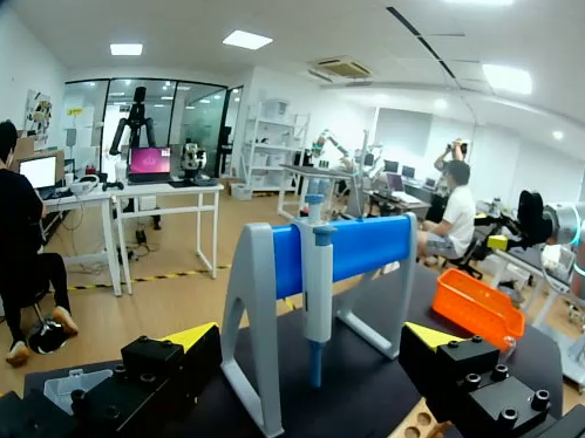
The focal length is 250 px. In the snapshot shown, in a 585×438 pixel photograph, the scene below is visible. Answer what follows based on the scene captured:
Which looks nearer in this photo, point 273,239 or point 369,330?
point 273,239

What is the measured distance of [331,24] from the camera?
2192mm

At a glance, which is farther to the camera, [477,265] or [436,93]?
[436,93]

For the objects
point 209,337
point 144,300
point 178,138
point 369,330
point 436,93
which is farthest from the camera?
point 178,138

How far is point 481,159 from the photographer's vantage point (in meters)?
3.861

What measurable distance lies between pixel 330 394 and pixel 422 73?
13.270 ft

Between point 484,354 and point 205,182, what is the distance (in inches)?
71.69

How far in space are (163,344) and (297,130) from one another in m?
5.306

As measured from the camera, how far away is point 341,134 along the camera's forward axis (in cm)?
567.8

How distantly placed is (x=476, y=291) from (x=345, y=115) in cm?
572.7

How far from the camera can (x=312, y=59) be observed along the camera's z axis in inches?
138.38

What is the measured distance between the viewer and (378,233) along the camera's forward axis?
1.043ft

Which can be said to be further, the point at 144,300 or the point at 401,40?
the point at 401,40

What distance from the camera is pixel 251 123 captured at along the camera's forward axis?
4.486m

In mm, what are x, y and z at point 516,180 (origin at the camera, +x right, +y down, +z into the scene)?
(4210, -830, 3266)

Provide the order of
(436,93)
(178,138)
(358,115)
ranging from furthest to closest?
(358,115) → (178,138) → (436,93)

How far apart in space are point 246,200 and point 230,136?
2.197m

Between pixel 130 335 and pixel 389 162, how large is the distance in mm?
5720

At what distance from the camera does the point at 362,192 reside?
2795mm

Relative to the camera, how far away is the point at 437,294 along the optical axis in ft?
1.828

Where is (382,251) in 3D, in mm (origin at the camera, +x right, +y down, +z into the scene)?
(125, 44, 328)

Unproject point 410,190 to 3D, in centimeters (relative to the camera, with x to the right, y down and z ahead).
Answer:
(253.5, -65.1, 492.5)

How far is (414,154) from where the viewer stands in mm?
5127
